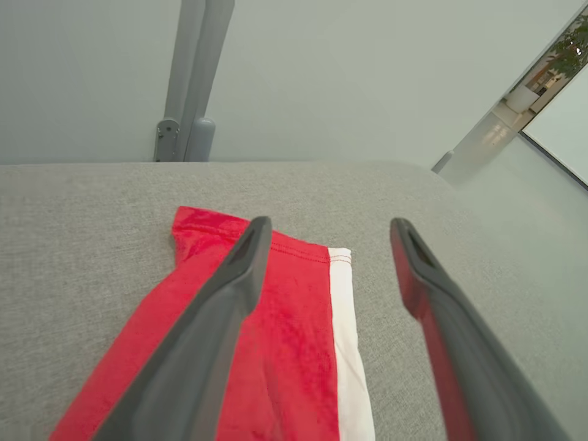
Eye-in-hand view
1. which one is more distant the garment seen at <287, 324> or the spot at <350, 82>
The spot at <350, 82>.
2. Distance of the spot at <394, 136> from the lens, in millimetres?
Around 897 millimetres.
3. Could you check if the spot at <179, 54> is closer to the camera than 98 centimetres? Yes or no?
yes
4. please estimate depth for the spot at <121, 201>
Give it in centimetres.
Approximately 24.3 centimetres.
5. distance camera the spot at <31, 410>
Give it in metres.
Roughly 0.139 metres from the viewpoint.
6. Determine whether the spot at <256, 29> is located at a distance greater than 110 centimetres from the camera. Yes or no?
no
